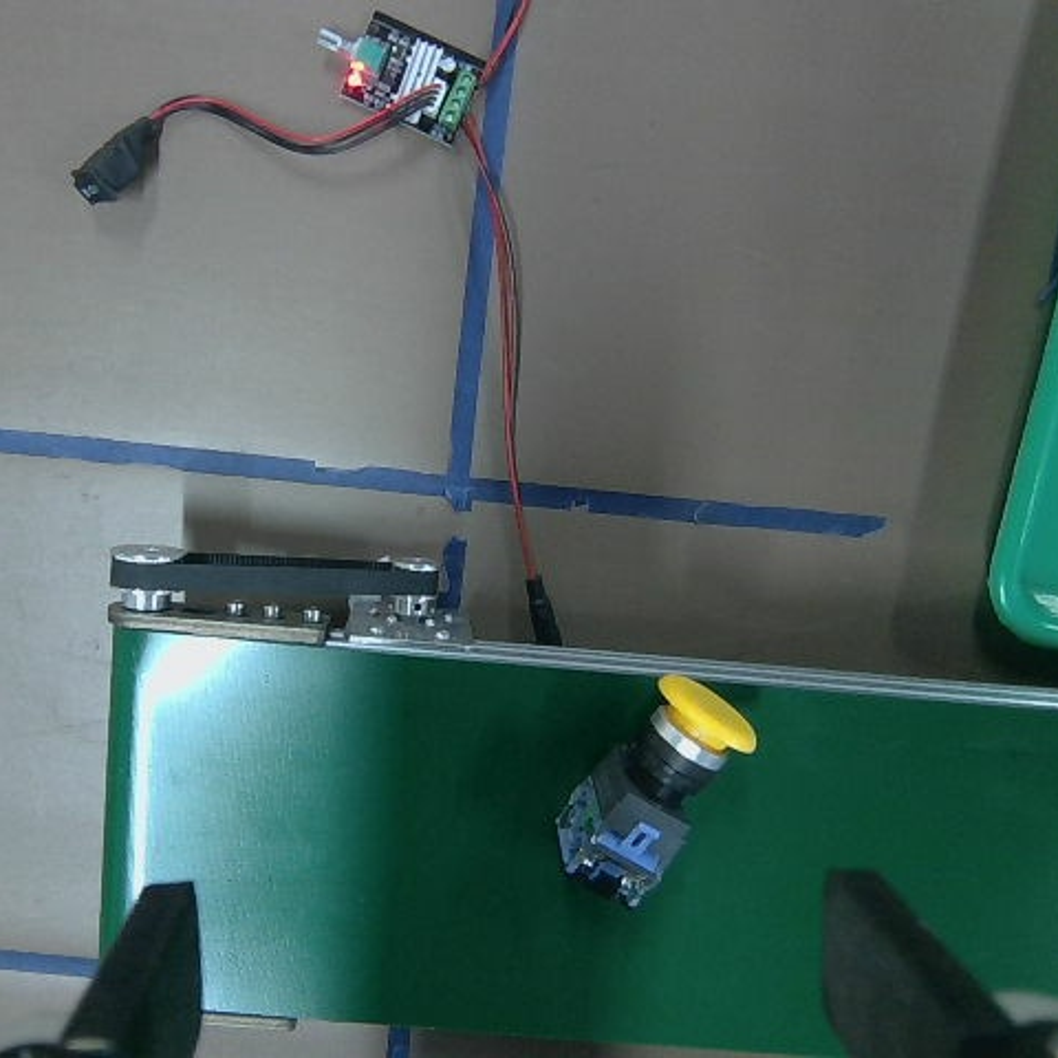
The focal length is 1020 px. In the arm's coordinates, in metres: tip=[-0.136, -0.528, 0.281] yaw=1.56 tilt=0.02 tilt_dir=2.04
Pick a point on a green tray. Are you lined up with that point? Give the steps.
Green tray: pixel (1056, 571)
Going straight down, the gripper lands at: (445, 601)
Offset right in the picture ≈ 0.264 m
Offset up in the picture ≈ 0.007 m
Picture right, in the arm's axes = (cos(yaw), sin(yaw)) = (cos(1.56), sin(1.56)) = (0.011, 1.000)
Picture up, in the arm's axes = (-sin(yaw), cos(yaw)) = (-1.000, 0.011)
Move = offset right × picture right + offset up × picture up = 0.264 × (0.011, 1.000) + 0.007 × (-1.000, 0.011) = (-0.004, 0.264) m
Target = tip + move = (-0.136, -0.528) + (-0.004, 0.264) = (-0.140, -0.264) m
Distance to move = √((-0.004)² + 0.264²) = 0.264 m
Lined up (within 0.02 m)? 0.264 ≥ 0.02, so no
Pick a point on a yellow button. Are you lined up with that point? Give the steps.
Yellow button: pixel (697, 710)
Going straight down, the gripper lands at: (445, 601)
Offset right in the picture ≈ 0.081 m
Offset up in the picture ≈ -0.022 m
Picture right, in the arm's axes = (cos(yaw), sin(yaw)) = (cos(1.56), sin(1.56)) = (0.011, 1.000)
Picture up, in the arm's axes = (-sin(yaw), cos(yaw)) = (-1.000, 0.011)
Move = offset right × picture right + offset up × picture up = 0.081 × (0.011, 1.000) + (-0.022) × (-1.000, 0.011) = (0.023, 0.081) m
Target = tip + move = (-0.136, -0.528) + (0.023, 0.081) = (-0.113, -0.447) m
Distance to move = √(0.023² + 0.081²) = 0.084 m
Lined up (within 0.02 m)? 0.084 ≥ 0.02, so no
